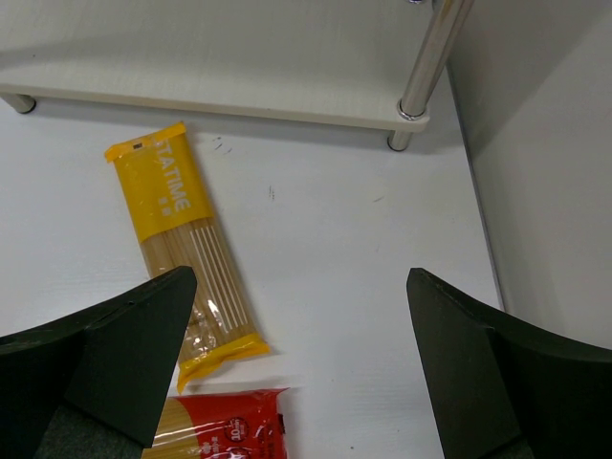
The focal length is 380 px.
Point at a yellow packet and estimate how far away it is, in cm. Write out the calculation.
Location: (182, 249)
Opposite edges: (142, 137), (222, 363)
Span in the image = sqrt((222 - 142)**2 + (363 - 137)**2) = 240 px
True span ~ 25.9 cm
Distance from the camera = focal length * true span / span in the image = 380 * 25.9 / 240 = 41.0 cm
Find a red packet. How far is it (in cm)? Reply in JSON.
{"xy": [225, 426], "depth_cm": 31.9}
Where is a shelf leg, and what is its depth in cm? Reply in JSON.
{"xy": [435, 48], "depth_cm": 29.8}
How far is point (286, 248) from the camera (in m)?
0.406
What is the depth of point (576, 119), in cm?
32.5
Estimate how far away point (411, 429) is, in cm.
35.2
